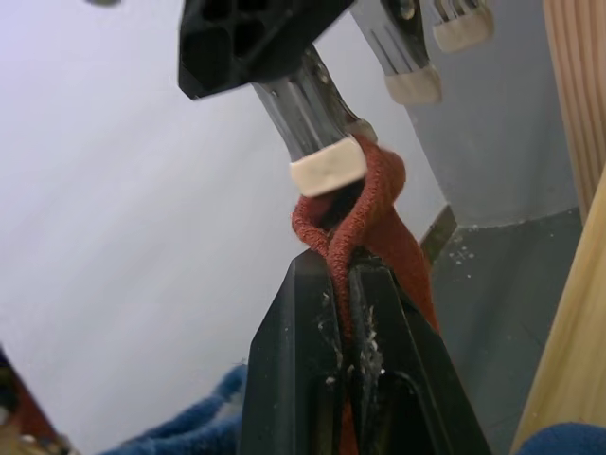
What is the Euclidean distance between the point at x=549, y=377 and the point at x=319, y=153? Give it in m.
The distance is about 0.220 m.
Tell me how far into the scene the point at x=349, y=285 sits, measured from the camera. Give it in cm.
The camera is 7.4 cm from the point at x=349, y=285.
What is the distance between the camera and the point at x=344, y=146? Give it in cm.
It's 9.0 cm away.
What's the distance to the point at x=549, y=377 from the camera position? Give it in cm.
Depth: 21.8 cm.
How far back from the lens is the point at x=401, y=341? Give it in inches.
I'd say 2.4 in.
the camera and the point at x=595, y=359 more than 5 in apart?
yes
